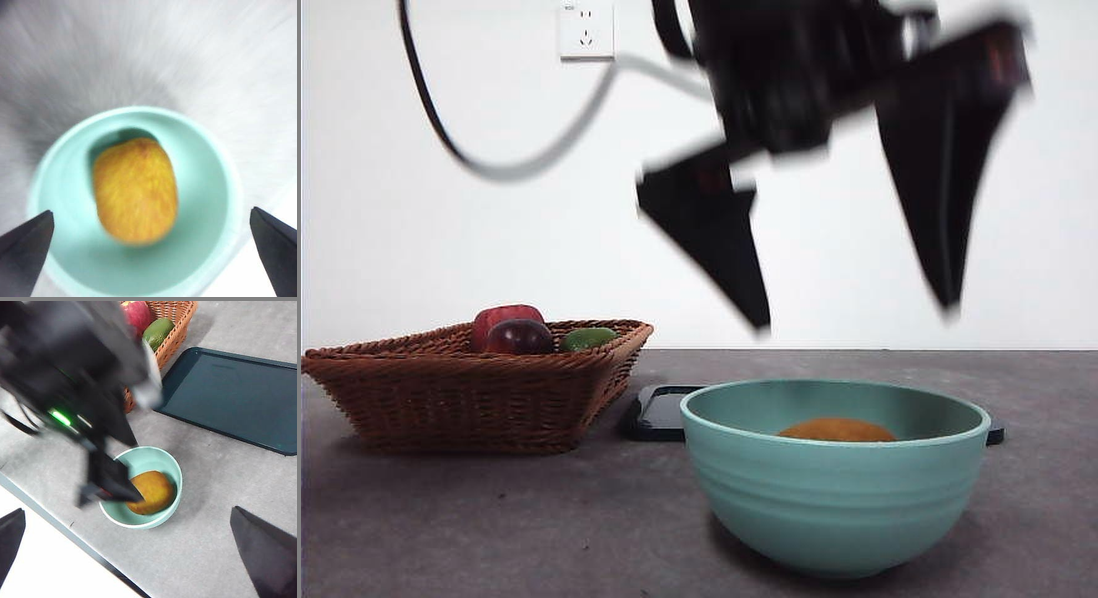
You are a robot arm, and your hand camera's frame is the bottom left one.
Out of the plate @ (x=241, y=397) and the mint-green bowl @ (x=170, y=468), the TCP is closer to the mint-green bowl.
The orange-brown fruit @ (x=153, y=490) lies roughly 256 millimeters from the fingertips.
